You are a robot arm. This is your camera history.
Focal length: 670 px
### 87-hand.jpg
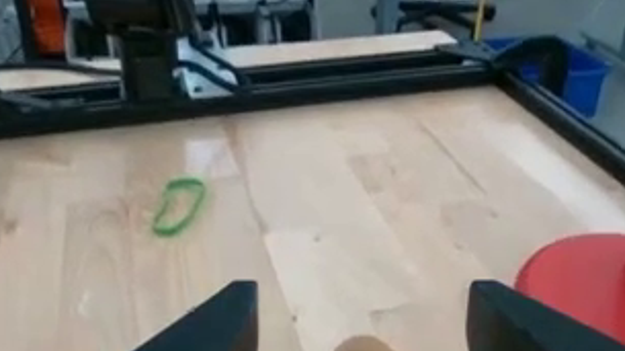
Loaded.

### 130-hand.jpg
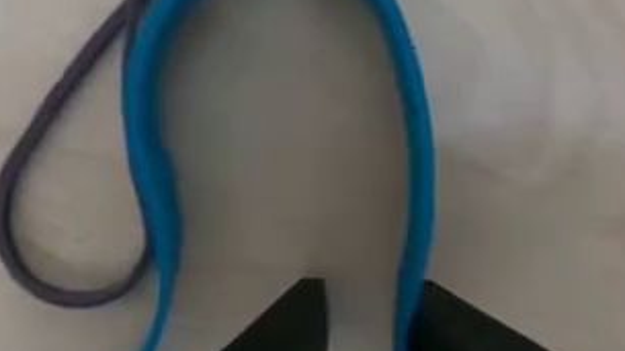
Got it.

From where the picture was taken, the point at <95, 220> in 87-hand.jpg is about 49.3 cm away.
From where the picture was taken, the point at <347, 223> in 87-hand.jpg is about 49.3 cm away.
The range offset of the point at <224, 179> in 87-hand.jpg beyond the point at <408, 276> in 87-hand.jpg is 10.5 cm.
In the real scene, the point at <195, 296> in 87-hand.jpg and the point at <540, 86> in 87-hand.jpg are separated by 42.6 cm, point to point.
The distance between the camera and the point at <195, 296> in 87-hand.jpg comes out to 41.9 cm.
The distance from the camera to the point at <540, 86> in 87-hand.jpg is 67.0 cm.
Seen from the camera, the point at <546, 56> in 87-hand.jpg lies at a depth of 71.6 cm.
